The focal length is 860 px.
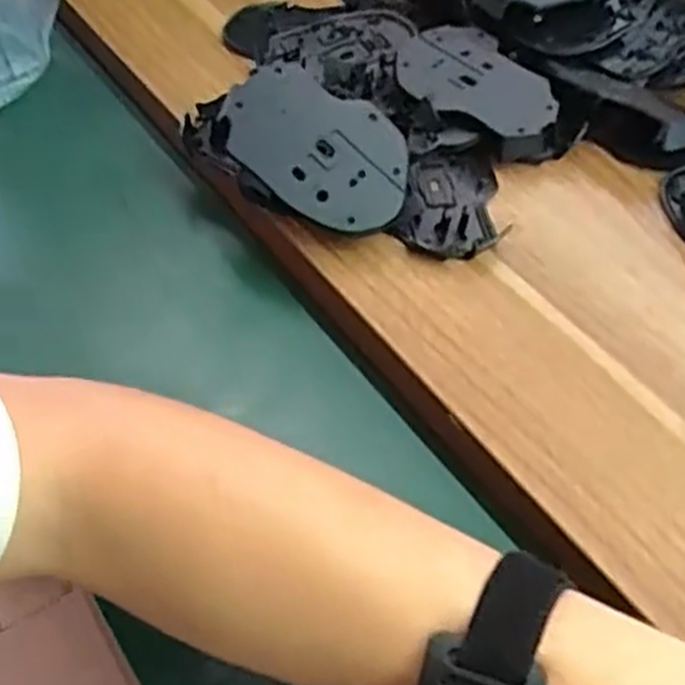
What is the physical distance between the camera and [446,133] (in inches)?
20.45

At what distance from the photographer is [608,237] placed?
0.504 m

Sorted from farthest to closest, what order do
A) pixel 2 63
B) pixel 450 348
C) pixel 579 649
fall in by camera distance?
pixel 2 63 > pixel 450 348 > pixel 579 649

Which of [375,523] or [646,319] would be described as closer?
[375,523]

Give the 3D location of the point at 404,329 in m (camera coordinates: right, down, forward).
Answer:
(0.031, -0.007, 0.444)

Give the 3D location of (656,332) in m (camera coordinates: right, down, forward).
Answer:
(0.163, -0.006, 0.464)

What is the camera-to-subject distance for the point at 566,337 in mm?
453

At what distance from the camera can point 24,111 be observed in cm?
54.5

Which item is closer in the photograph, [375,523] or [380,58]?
[375,523]

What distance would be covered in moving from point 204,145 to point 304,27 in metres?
0.139

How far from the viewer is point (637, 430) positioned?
1.382 feet

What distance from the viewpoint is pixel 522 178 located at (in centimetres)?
53.1

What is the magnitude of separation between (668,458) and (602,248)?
134 mm

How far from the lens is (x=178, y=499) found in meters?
0.282

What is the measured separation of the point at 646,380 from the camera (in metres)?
0.446

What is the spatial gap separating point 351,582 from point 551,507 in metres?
0.145

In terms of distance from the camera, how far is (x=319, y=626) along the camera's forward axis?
0.277 m

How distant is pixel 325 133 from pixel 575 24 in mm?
241

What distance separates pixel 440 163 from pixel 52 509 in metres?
0.327

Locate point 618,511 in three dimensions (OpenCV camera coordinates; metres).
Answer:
(0.120, 0.073, 0.392)

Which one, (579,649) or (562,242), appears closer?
(579,649)

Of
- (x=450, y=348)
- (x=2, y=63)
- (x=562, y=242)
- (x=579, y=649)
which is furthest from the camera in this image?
(x=2, y=63)

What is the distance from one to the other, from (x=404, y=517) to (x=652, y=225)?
0.307 metres
